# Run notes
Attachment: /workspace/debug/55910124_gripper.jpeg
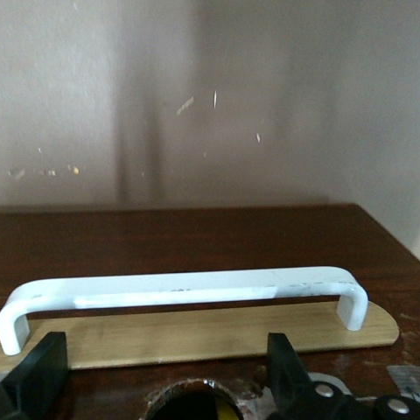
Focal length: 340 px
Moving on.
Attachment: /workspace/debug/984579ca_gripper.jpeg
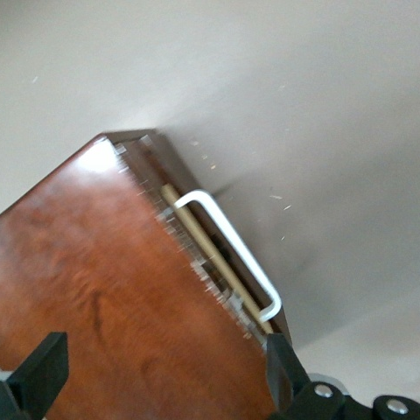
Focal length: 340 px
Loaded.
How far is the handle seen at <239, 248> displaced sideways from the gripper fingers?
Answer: Right by 0.061 m
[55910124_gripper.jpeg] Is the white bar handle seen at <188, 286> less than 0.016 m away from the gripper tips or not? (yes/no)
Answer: No
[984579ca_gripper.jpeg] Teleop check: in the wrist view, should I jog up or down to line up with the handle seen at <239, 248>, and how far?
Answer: Up by 0.009 m
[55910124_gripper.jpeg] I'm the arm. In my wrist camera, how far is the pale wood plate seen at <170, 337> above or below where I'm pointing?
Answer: Up by 0.002 m
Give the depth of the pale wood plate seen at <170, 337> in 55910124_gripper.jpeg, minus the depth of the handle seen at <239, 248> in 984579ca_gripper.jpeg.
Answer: -0.190 m
